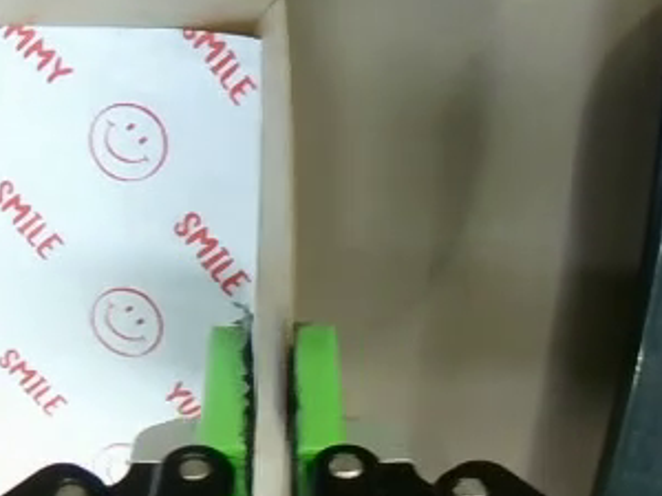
The spot at column 102, row 124 is it farther from camera than the spot at column 7, row 475? -> Nope.
The spot at column 566, row 364 is it farther from camera than the spot at column 543, row 40? -> Yep.
Can you tell how far the spot at column 581, row 168 is from the camera? Tell me briefly. -> 0.17 metres from the camera.
does the camera sit more than 0.1 metres from the spot at column 418, row 186 -> Yep.
Please compute the straight-line distance between the spot at column 566, row 364 and the spot at column 543, row 40. Tell me briefly. -> About 0.08 metres apart.
Measure the straight-line distance from the spot at column 179, row 289 to the spot at column 581, row 168. Tell me briefly. -> About 0.09 metres apart.
distance the spot at column 418, row 186 and the spot at column 7, row 475
Answer in a sentence. -> That's roughly 0.13 metres.
